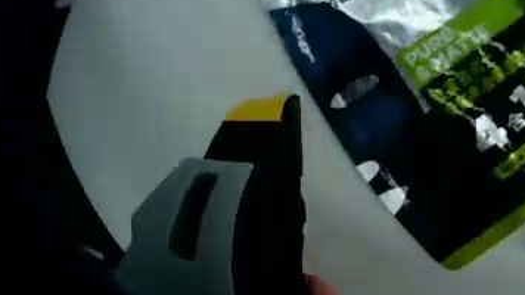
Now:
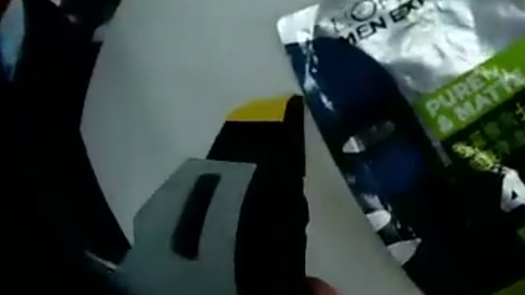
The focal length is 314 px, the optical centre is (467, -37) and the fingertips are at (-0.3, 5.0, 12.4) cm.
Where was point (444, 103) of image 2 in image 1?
[421, 55]
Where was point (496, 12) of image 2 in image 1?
out of view
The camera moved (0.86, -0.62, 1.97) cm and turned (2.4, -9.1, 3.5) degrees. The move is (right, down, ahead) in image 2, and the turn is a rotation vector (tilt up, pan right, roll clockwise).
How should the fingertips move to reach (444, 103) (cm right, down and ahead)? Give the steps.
Same point in image 1: (421, 55)
Lens distortion: too large to triangulate
Estimated depth ≈ 11.1 cm
Right of the camera ≈ -0.9 cm
Down from the camera ≈ 5.4 cm
From the fingertips = (right, down, depth) − fingertips = (-0.9, 5.4, 11.1) − (-0.3, 5.0, 12.4) = (-0.6, 0.4, -1.3) cm
Between the fingers? yes
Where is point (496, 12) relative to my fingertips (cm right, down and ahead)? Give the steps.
Same point in image 1: out of view, so can't triangulate
Estimated depth ≈ 13.4 cm
Right of the camera = (x − centre x) × depth / focal length = (496 − 467) × 13.4 / 314 = 1.2 cm
Down from the camera = (y − centre y) × depth / focal length = (12 − (-37)) × 13.4 / 314 = 2.1 cm
From the fingertips = (right, down, depth) − fingertips = (1.2, 2.1, 13.4) − (-0.3, 5.0, 12.4) = (1.5, -2.9, 1.0) cm
Between the fingers? no
